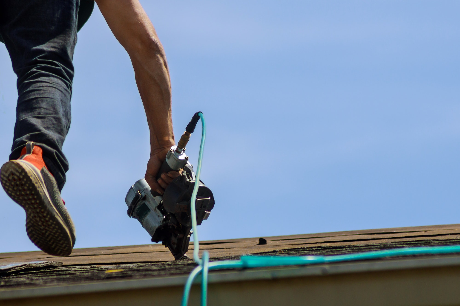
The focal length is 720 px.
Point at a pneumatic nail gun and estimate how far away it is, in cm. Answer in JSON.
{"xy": [173, 200], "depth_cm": 171.8}
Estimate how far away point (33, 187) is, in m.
1.350
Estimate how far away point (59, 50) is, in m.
1.535
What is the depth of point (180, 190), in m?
1.712
